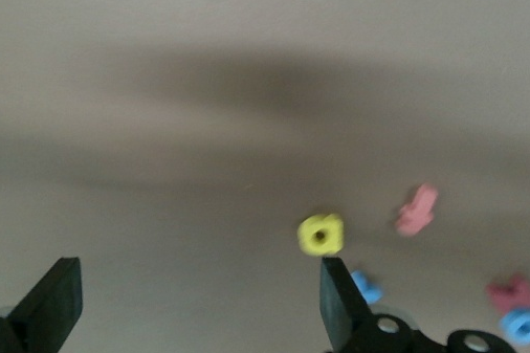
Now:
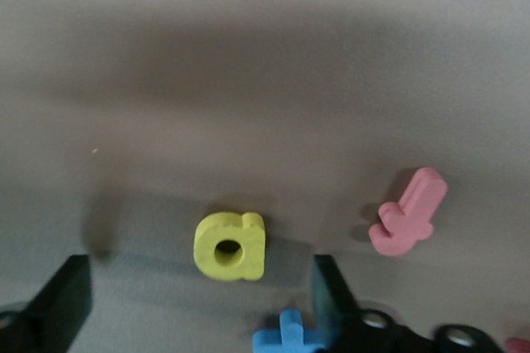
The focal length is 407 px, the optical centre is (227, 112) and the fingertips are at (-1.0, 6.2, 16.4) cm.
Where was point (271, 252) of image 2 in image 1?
[347, 234]
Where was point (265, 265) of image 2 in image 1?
[344, 242]
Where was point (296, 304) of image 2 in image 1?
[362, 266]
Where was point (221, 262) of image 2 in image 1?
[316, 244]
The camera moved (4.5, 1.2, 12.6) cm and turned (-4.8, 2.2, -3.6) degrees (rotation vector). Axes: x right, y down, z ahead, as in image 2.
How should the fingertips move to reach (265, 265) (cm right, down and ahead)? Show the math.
Match in image 1: (344, 242)
Lens distortion: small
Corrected for the turn = (344, 242) rotated by (4.8, -2.2, 3.6) degrees = (318, 211)
Shift in y = 211 - 265 = -54 px
Pixels from centre = 211 - 112 = 99 px
Depth = (focal length * move down - pixels from centre * move ahead) / shift = (407 * 1.2 - 99 * 12.6) / (-54) = (488.4 - 1247.4) / (-54) = -759 / (-54) = 14.1 cm
Right of the camera = (x - centre x) * depth / focal length = (265 - 227) * 14.1 / 407 = 1.3 cm
Down from the camera = (y - centre y) * depth / focal length = (265 - 112) * 14.1 / 407 = 5.3 cm
Offset = (right, down, depth) - fingertips = (1.3, 5.3, 14.1) - (-1.0, 6.2, 16.4) = (2.3, -0.9, -2.3) cm
Between the fingers? maybe
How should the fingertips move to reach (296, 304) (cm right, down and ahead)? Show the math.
Match in image 1: (362, 266)
Lens distortion: small
Corrected for the turn = (362, 266) rotated by (4.8, -2.2, 3.6) degrees = (333, 234)
Shift in y = 234 - 304 = -70 px
Pixels from centre = 234 - 112 = 122 px
Depth = (focal length * move down - pixels from centre * move ahead) / shift = (407 * 1.2 - 122 * 12.6) / (-70) = (488.4 - 1537.2) / (-70) = -1048.8 / (-70) = 15.0 cm
Right of the camera = (x - centre x) * depth / focal length = (296 - 227) * 15.0 / 407 = 2.5 cm
Down from the camera = (y - centre y) * depth / focal length = (304 - 112) * 15.0 / 407 = 7.1 cm
Offset = (right, down, depth) - fingertips = (2.5, 7.1, 15.0) - (-1.0, 6.2, 16.4) = (3.5, 0.9, -1.4) cm
Between the fingers? maybe
